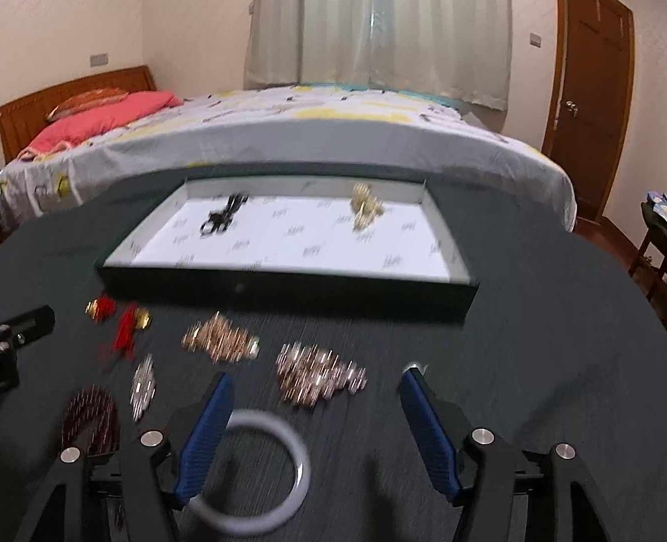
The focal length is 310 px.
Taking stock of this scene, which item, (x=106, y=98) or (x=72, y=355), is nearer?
(x=72, y=355)

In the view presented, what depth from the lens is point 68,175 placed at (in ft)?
2.135

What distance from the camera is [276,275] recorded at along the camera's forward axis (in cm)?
21.3

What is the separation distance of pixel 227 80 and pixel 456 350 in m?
2.245

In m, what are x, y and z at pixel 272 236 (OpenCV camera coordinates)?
(-0.063, -0.036, 0.316)

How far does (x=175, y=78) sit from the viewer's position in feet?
5.682

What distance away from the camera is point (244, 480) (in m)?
0.127

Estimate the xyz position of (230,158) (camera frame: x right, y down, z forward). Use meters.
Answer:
(-0.217, -0.247, 0.604)

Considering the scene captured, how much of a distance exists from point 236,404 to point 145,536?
13.7 cm

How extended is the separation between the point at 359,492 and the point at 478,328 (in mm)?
155

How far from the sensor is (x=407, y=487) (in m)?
0.127

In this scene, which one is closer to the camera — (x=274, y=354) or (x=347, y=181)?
(x=274, y=354)

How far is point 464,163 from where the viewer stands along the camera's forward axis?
54.6cm

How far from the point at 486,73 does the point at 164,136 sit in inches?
72.91

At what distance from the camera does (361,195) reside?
13.86 inches

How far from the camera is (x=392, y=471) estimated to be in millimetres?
135

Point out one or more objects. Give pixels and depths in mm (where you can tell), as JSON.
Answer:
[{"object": "smooth white ring bangle", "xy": [259, 474]}, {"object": "flat box tray", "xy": [284, 285], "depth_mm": 218}]

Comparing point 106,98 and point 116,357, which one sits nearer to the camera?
point 116,357
